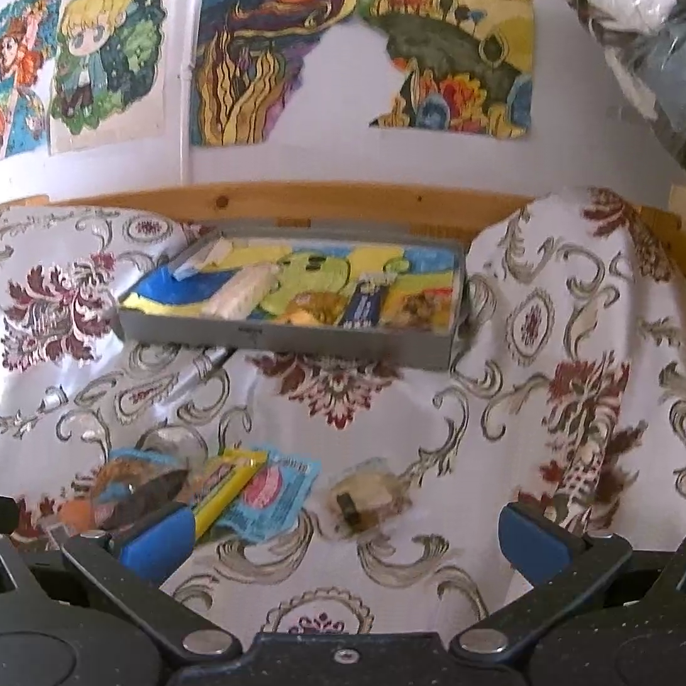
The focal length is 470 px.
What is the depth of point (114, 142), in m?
0.652
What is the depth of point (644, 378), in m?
0.285
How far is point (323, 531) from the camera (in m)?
0.302
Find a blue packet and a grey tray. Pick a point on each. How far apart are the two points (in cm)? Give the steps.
Blue packet: pixel (263, 511), depth ≈ 31.9 cm
Grey tray: pixel (402, 347), depth ≈ 39.6 cm
Offset in the image plane ≈ 16.1 cm
Depth offset = 39.6 − 31.9 = 7.7 cm
Distance = √(offset in the image plane² + depth offset²) = √(16.1² + 7.7²) = 17.8 cm
